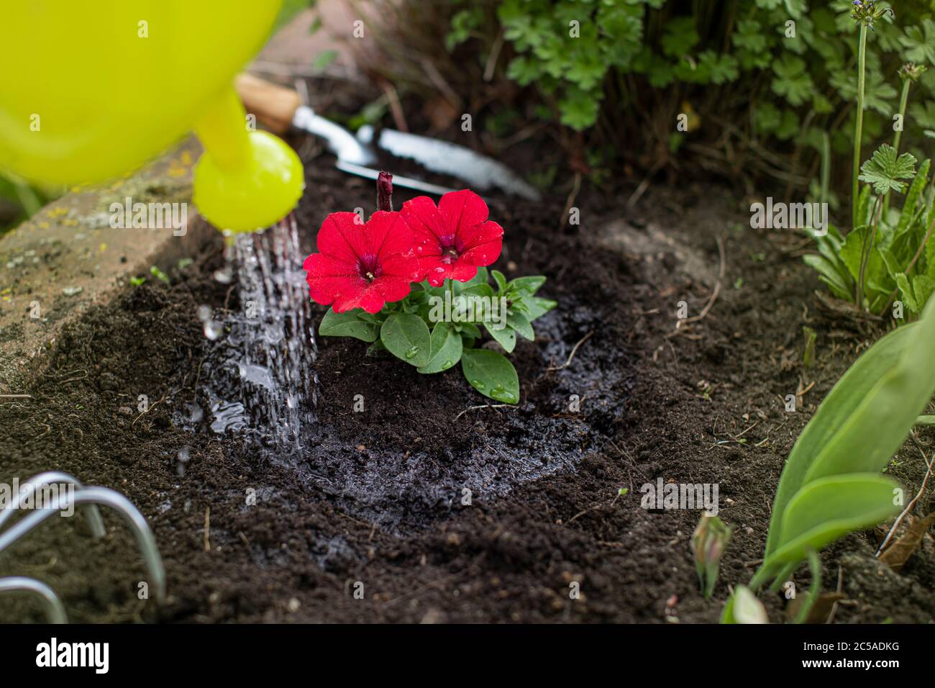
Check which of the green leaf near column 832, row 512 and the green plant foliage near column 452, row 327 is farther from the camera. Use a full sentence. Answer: Between the green leaf near column 832, row 512 and the green plant foliage near column 452, row 327, the one lying at greater depth is the green plant foliage.
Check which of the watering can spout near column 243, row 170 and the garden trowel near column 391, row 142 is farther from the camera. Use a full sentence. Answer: Between the watering can spout near column 243, row 170 and the garden trowel near column 391, row 142, the one lying at greater depth is the garden trowel.
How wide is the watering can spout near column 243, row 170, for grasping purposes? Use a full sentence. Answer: The span of the watering can spout near column 243, row 170 from edge to edge is 2.1 in.
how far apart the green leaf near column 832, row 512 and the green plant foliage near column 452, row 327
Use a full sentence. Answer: Measured point to point, the green leaf near column 832, row 512 and the green plant foliage near column 452, row 327 are 10.2 in apart.
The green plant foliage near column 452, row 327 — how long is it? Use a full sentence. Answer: The span of the green plant foliage near column 452, row 327 along its longest direction is 5.7 in.
